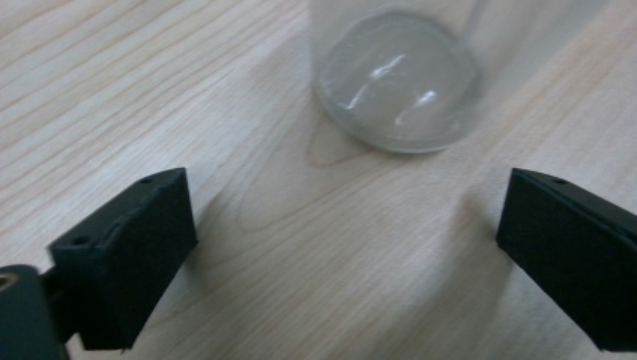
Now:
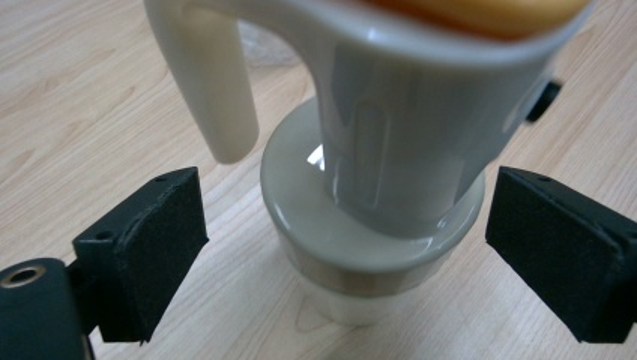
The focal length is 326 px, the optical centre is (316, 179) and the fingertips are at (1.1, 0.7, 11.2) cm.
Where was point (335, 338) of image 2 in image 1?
[372, 175]
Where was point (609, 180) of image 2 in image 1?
out of view
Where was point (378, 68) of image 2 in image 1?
out of view
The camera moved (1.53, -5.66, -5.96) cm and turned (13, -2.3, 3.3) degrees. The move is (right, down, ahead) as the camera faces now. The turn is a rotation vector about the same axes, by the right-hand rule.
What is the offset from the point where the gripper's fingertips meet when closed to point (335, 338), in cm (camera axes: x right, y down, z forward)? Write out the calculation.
In image 1: (372, 175)
Lens distortion: small
With the camera's turn undone = (372, 175) rotated by (-13, 2.3, -3.3) degrees = (389, 247)
Parallax in y = 247 - 338 = -91 px
Pixels from centre = 247 - 179 = 68 px
Depth = (focal length * move down - pixels from centre * move ahead) / parallax = (326 * (-5.66) - 68 * (-5.96)) / (-91) = (-1845.16 - (-405.28)) / (-91) = -1439.88 / (-91) = 15.8 cm
Right of the camera = (x - centre x) * depth / focal length = (335 - 316) * 15.8 / 326 = 0.9 cm
Down from the camera = (y - centre y) * depth / focal length = (338 - 179) * 15.8 / 326 = 7.7 cm
From the fingertips = (right, down, depth) - fingertips = (0.9, 7.7, 15.8) - (1.1, 0.7, 11.2) = (-0.2, 7.0, 4.6) cm
Between the fingers? no
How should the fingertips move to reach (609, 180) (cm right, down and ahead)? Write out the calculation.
In image 1: out of view, so can't triangulate
Depth: about 19.5 cm
Right of the camera: about 17.7 cm
Down from the camera: about 0.1 cm
From the fingertips = (right, down, depth) - fingertips = (17.7, 0.1, 19.5) - (1.1, 0.7, 11.2) = (16.6, -0.6, 8.3) cm
Between the fingers? no
